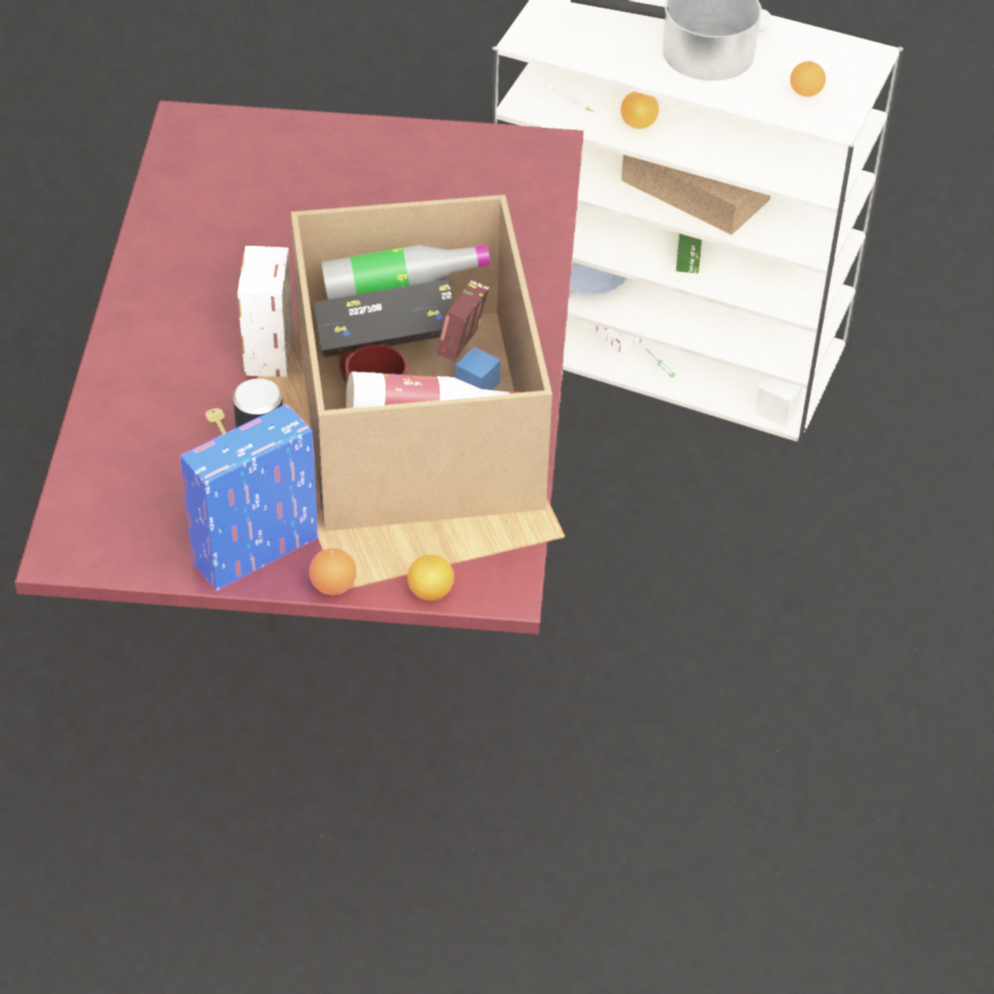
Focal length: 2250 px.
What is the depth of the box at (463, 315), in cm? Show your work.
Actual span ~ 11.1 cm
Opposite edges: (452, 359), (473, 281)
Span in pixels = sqrt((473 - 452)**2 + (359 - 281)**2) = 81 px
Distance = focal length * actual span / span in pixels = 2250 * 11.1 / 81 = 308.3 cm
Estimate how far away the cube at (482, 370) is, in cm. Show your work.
Actual span ~ 6.2 cm
Opposite edges: (460, 360), (499, 379)
Span in pixels = sqrt((499 - 460)**2 + (379 - 360)**2) = 43 px
Distance = focal length * actual span / span in pixels = 2250 * 6.2 / 43 = 324.4 cm
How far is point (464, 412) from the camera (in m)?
2.892
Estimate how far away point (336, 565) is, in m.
2.906
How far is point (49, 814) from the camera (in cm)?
376.7
